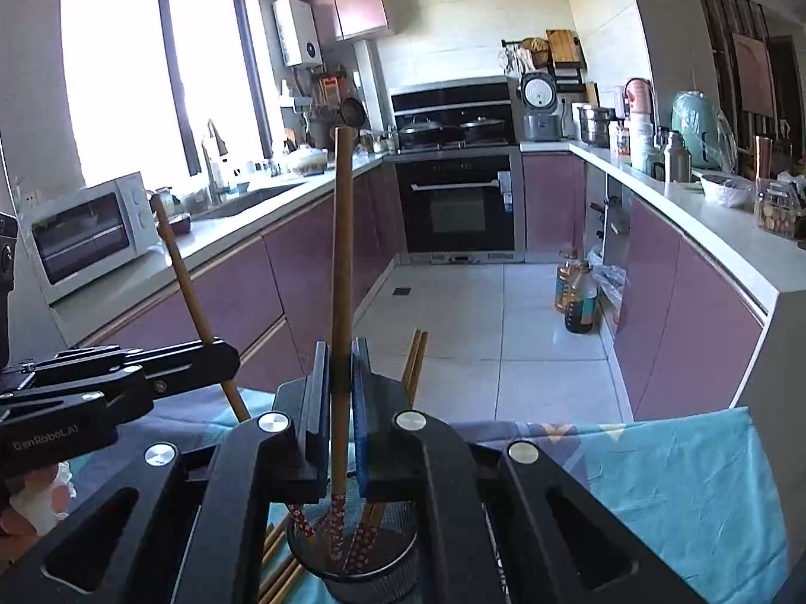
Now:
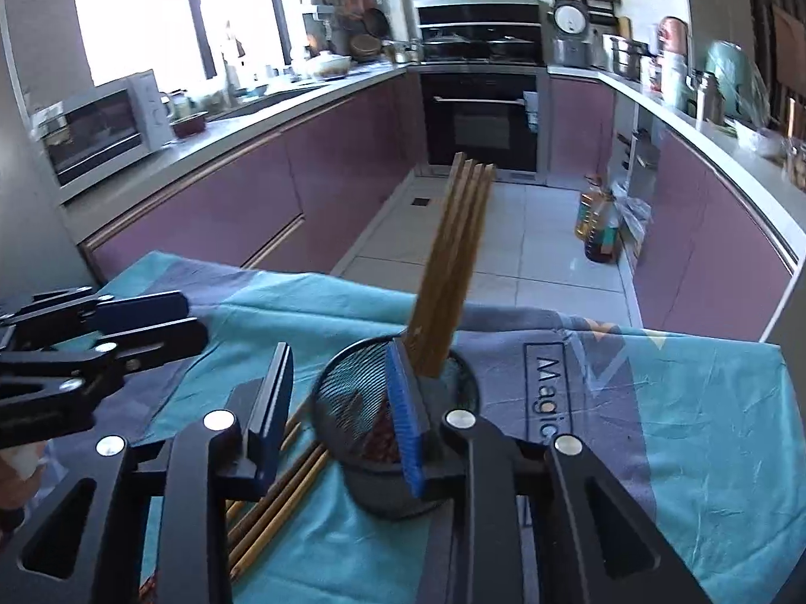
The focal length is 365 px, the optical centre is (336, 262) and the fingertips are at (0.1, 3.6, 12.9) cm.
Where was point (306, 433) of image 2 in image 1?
[286, 546]
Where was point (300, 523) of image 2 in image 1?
out of view
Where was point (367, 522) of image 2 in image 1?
out of view
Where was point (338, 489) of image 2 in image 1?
[319, 589]
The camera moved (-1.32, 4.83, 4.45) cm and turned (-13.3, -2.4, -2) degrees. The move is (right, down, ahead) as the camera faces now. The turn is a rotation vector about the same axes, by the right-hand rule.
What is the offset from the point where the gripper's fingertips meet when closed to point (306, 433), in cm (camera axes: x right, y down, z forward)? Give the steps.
Same point in image 1: (286, 546)
Lens distortion: too large to triangulate
Depth ≈ 26.1 cm
Right of the camera ≈ -2.3 cm
Down from the camera ≈ 13.3 cm
From the fingertips = (right, down, depth) - fingertips = (-2.3, 13.3, 26.1) - (0.1, 3.6, 12.9) = (-2.4, 9.7, 13.2) cm
Between the fingers? no
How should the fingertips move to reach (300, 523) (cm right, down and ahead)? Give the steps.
Same point in image 1: out of view, so can't triangulate
Depth ≈ 19.8 cm
Right of the camera ≈ -2.4 cm
Down from the camera ≈ 17.5 cm
From the fingertips = (right, down, depth) - fingertips = (-2.4, 17.5, 19.8) - (0.1, 3.6, 12.9) = (-2.5, 13.9, 6.9) cm
Between the fingers? no
